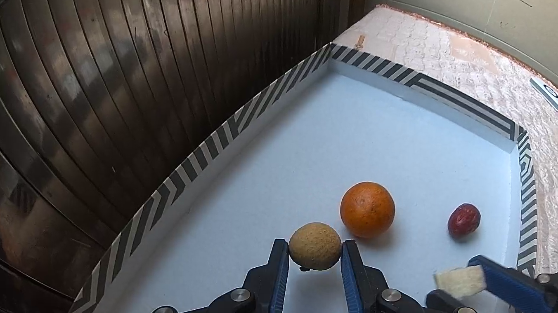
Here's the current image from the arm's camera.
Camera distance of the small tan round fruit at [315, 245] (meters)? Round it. 0.11 meters.
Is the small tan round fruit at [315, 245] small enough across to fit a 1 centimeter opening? No.
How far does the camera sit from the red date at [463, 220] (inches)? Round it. 6 inches.
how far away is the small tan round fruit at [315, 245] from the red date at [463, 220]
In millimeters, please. 105 millimeters.
